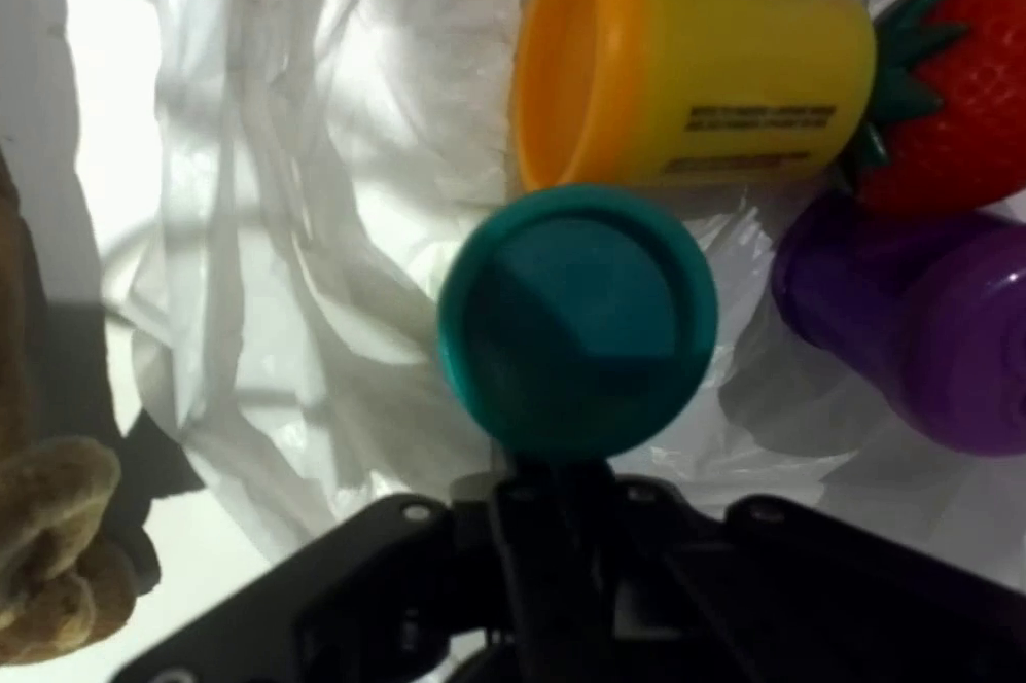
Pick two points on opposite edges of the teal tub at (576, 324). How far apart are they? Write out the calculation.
True size ≈ 4.8 cm
Edge pixels: (437, 324), (717, 324)
Size in the image = 717 - 437 = 280 px
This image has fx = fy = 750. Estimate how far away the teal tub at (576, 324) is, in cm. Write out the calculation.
Depth = focal length * true size / size in the image = 750 * 4.8 / 280 = 12.9 cm
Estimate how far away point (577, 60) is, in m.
0.140
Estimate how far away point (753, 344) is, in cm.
19.8
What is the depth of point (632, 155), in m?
0.136
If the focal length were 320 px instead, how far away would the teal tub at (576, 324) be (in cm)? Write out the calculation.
Depth = focal length * true size / size in the image = 320 * 4.8 / 280 = 5.5 cm
